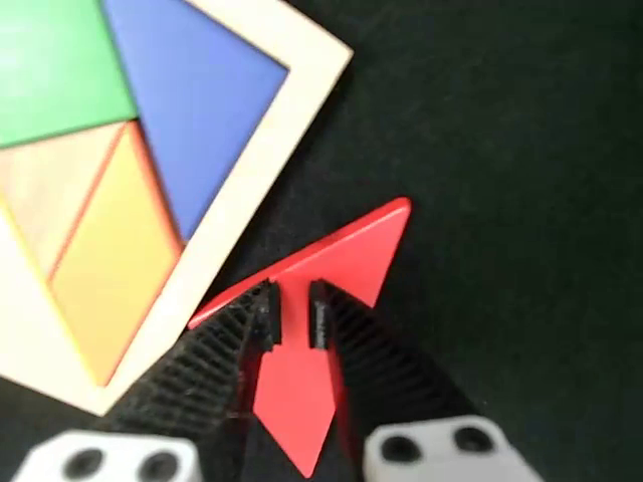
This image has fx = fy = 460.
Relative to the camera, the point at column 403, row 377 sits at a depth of 0.094 m.
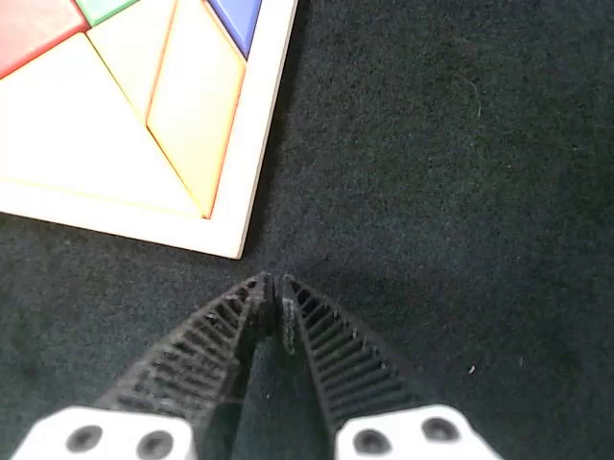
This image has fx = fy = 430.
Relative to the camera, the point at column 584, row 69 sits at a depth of 0.143 m.
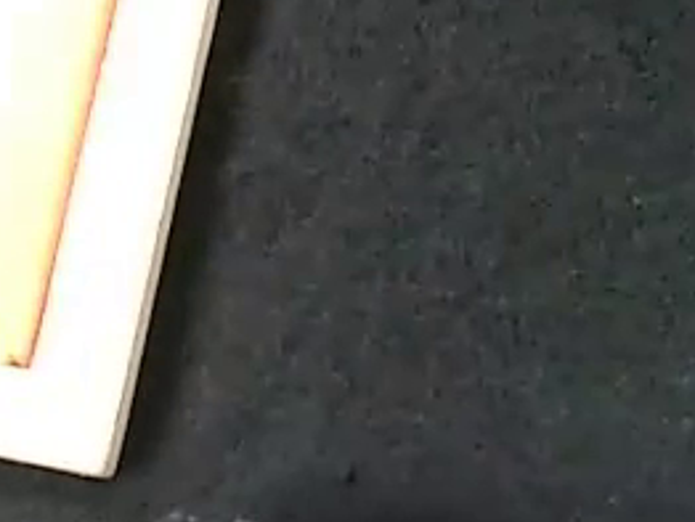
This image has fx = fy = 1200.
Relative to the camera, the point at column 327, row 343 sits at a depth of 0.139 m.
